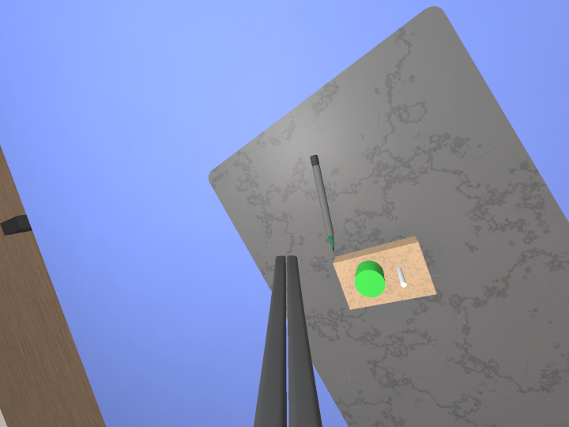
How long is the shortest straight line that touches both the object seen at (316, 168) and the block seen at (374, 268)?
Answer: 0.8 centimetres
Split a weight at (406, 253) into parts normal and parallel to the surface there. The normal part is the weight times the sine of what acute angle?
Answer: 90°
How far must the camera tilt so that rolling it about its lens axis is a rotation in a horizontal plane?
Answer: 21°
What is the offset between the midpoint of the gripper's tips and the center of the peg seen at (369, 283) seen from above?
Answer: 8.4 centimetres
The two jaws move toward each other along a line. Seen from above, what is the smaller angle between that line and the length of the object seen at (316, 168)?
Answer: 77°
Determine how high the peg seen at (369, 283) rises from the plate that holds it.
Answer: 2.9 centimetres
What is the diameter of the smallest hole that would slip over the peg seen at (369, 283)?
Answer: 3.1 centimetres
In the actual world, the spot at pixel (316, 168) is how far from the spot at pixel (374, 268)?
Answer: 13.3 centimetres
